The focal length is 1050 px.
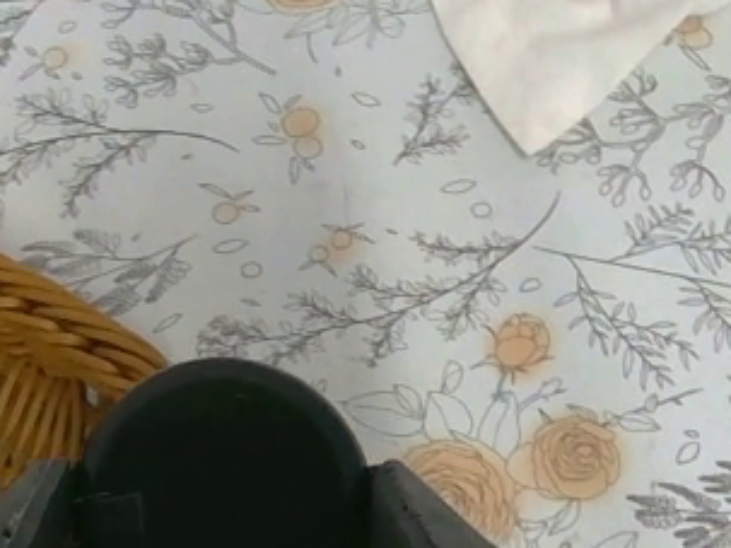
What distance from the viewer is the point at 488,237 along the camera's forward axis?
1.167ft

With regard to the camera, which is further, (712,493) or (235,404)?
(712,493)

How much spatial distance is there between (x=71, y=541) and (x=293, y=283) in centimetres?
22.0

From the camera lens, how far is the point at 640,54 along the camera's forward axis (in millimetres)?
349

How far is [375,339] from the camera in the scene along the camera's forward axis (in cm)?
34.1

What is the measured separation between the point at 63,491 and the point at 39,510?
0.037 ft

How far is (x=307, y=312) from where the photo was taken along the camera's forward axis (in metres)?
0.34

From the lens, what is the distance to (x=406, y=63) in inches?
14.94

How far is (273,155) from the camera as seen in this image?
36.4cm

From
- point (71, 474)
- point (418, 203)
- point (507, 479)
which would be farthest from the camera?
point (418, 203)

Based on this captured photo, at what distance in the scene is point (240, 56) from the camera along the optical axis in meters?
0.38

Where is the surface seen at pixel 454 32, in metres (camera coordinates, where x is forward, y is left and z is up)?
(0.379, -0.029, 0.084)

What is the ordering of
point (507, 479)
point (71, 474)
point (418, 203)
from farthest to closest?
1. point (418, 203)
2. point (507, 479)
3. point (71, 474)

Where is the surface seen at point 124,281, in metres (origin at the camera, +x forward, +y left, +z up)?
(0.345, 0.082, -0.002)

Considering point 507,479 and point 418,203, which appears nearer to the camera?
point 507,479

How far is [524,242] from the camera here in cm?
35.6

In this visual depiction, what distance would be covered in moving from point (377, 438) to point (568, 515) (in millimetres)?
62

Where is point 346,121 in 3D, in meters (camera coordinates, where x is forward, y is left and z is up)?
(0.370, 0.008, 0.052)

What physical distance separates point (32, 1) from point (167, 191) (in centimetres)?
9.7

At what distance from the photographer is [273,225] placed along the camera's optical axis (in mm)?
355

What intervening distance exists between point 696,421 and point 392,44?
0.538ft

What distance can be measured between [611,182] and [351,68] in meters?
0.10

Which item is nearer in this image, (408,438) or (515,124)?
(408,438)
